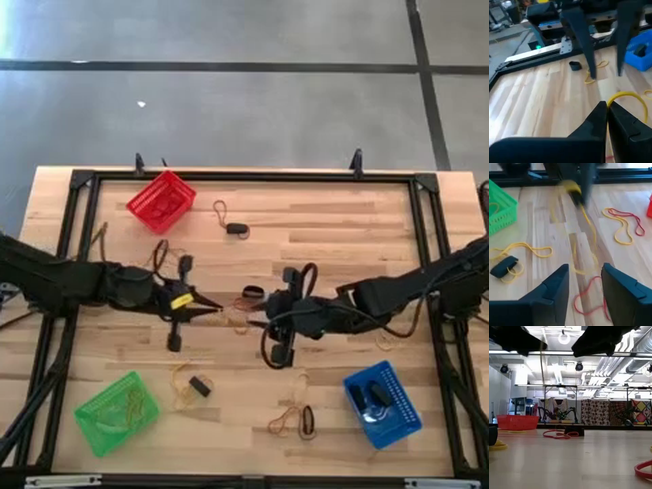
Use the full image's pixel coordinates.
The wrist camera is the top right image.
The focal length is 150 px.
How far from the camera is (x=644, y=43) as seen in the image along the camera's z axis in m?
0.47

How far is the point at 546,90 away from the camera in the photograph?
0.49 meters

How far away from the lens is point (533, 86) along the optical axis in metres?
0.54

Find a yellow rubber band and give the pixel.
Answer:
(630, 97)

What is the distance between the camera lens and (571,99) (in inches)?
16.45

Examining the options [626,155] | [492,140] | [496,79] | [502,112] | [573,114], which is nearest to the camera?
[626,155]

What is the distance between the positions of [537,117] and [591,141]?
39.1 cm

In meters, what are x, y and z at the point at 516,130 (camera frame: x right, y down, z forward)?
(-0.135, 0.126, 0.396)

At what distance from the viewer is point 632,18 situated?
14.8 centimetres

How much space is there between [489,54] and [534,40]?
2437mm

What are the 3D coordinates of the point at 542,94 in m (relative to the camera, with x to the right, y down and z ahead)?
(-0.084, 0.042, 0.479)

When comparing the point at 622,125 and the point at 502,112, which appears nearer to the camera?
the point at 622,125

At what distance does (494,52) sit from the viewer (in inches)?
159.80

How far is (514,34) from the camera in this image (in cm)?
487.1

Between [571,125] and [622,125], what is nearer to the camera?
[622,125]

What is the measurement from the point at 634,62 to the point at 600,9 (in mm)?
280

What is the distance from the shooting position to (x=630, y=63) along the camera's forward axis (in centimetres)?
43.0

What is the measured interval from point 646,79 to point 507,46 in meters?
4.23
